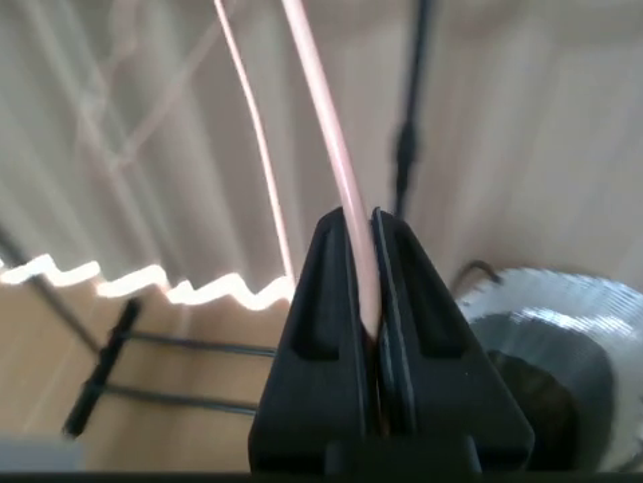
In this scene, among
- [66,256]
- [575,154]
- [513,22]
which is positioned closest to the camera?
[513,22]

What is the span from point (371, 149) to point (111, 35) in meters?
0.489

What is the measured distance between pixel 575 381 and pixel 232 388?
776mm

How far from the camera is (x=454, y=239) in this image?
42.28 inches

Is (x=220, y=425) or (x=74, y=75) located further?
(x=220, y=425)

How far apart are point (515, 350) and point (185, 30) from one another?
895 mm

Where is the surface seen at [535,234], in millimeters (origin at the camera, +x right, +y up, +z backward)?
(521, 18, -1041)

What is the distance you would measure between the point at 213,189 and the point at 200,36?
0.351 metres

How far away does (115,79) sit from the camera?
756 mm

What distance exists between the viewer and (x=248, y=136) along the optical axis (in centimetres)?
85.4

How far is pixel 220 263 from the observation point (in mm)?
1184

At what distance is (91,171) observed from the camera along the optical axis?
0.929 metres

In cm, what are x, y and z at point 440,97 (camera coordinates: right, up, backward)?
(21.4, 25.9, -77.5)

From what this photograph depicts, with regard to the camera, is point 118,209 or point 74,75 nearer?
point 74,75

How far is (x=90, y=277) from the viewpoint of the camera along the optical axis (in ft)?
4.120

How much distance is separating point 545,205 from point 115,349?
1.132 meters

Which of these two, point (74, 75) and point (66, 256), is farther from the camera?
point (66, 256)

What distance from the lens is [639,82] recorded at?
0.744 metres

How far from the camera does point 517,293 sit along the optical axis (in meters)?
0.798

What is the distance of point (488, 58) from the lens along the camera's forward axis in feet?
2.352

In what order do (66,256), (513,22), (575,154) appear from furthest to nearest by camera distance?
(66,256) > (575,154) > (513,22)

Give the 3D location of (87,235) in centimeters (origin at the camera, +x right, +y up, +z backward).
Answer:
(-58.9, 1.5, -110.2)

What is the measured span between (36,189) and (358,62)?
0.774 m
